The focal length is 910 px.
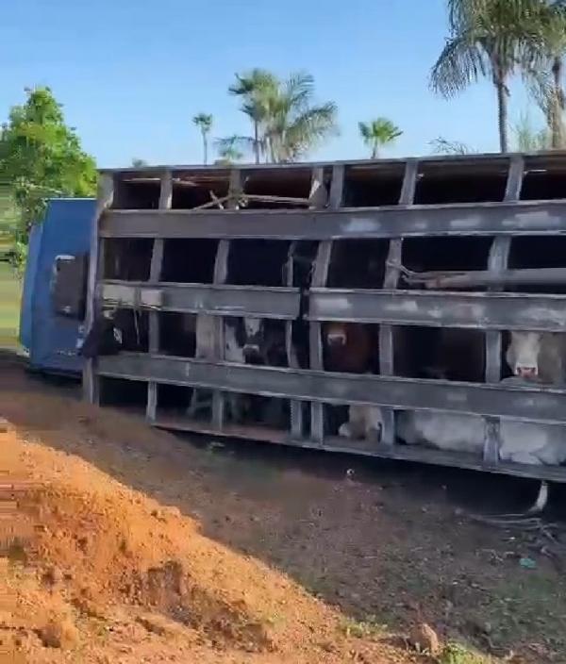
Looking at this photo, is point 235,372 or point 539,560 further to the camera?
point 235,372

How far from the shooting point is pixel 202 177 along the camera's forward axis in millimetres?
7117

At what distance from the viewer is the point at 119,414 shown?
731cm

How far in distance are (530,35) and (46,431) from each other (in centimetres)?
1086

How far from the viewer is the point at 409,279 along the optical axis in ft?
19.7

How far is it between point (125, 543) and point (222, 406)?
94.3 inches

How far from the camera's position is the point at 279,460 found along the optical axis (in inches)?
270

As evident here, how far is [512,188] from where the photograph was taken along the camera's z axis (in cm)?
557

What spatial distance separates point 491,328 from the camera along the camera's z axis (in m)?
5.57

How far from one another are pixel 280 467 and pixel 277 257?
1667 millimetres

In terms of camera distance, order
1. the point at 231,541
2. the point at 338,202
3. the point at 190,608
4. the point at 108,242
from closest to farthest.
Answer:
the point at 190,608 → the point at 231,541 → the point at 338,202 → the point at 108,242

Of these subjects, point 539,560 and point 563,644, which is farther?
point 539,560

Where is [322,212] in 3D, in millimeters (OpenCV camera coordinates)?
(270, -822, 6262)

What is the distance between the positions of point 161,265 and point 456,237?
7.83 feet

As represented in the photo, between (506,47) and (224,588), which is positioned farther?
(506,47)

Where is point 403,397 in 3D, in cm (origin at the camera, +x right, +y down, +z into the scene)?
(78, 43, 593)

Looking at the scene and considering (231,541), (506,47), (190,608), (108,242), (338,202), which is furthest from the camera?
(506,47)

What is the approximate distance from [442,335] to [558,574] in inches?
78.9

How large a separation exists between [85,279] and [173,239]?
1149mm

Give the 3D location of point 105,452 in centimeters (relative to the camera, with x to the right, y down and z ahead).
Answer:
(-125, 85, 639)

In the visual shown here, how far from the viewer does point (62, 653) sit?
11.5 ft

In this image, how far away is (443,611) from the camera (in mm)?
4609

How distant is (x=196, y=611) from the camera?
4.20m
